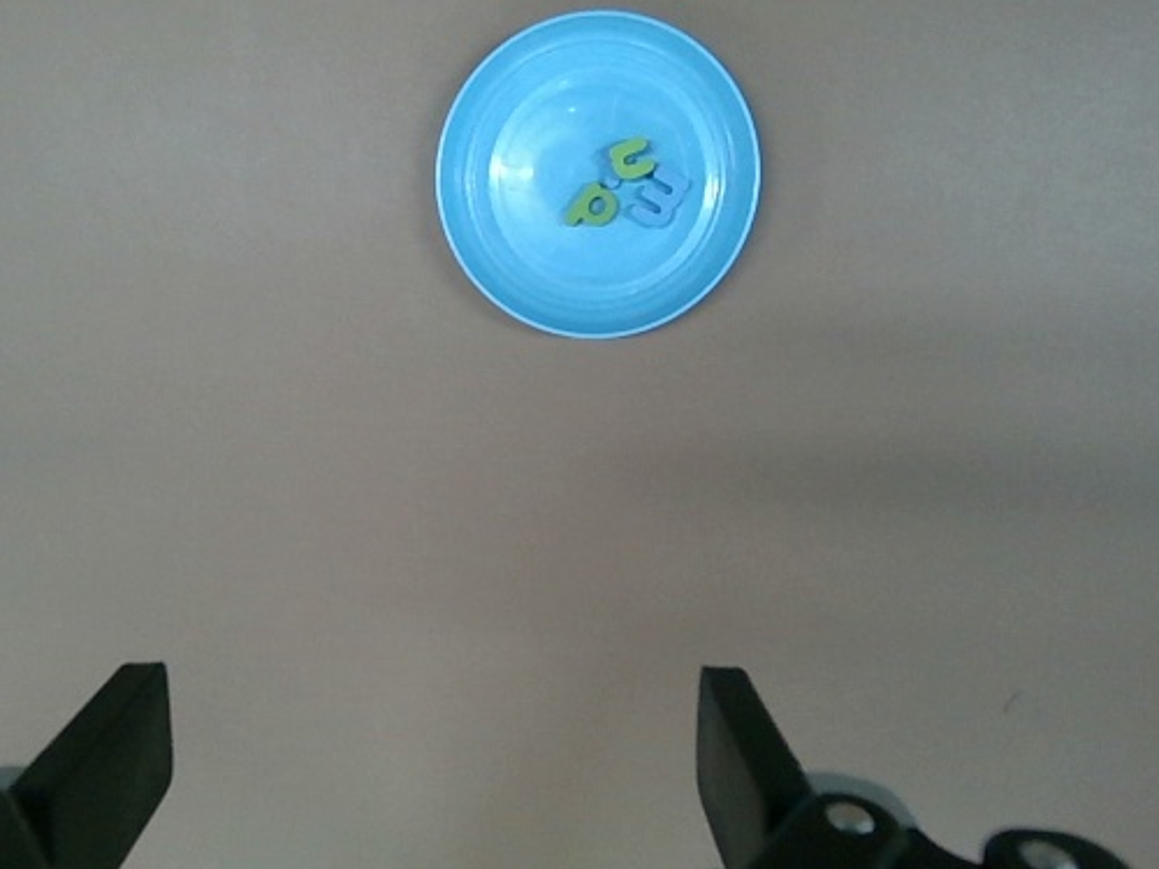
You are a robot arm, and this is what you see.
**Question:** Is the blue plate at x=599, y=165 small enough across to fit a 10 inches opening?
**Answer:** Yes.

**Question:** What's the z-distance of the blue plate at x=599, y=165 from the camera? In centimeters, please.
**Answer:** 57

